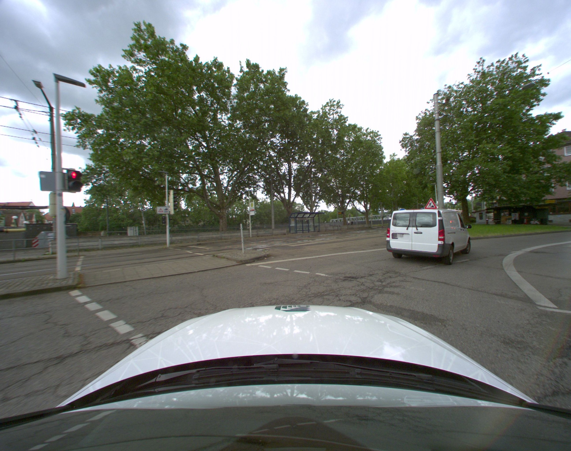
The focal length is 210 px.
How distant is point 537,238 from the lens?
46.2 feet

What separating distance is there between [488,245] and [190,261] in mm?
14736

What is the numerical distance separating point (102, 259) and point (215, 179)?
1688cm

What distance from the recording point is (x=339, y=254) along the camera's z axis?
9.08 metres

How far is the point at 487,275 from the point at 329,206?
48201 mm

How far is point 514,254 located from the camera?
8799 mm

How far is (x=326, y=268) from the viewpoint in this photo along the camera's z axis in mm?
6532

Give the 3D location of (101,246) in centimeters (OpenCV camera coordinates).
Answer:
(-1220, 144, 1387)

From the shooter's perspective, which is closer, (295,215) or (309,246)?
(309,246)

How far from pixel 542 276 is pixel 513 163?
3040cm

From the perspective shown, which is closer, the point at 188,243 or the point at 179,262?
the point at 179,262

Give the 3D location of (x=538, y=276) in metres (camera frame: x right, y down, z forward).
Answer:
(6.42, 1.33, 5.52)

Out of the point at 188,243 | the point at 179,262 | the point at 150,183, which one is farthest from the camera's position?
the point at 150,183

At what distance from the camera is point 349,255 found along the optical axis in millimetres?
8707

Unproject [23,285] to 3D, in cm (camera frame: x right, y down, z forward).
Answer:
(-602, 138, 484)

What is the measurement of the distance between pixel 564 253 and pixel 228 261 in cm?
1364

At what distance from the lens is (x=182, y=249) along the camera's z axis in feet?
40.3

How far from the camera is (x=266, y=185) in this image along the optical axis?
32.7 metres

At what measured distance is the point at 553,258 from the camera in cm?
781

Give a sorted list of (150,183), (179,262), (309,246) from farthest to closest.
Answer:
(150,183) → (309,246) → (179,262)

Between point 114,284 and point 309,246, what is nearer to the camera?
point 114,284

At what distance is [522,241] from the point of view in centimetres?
1259

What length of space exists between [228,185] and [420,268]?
90.1ft
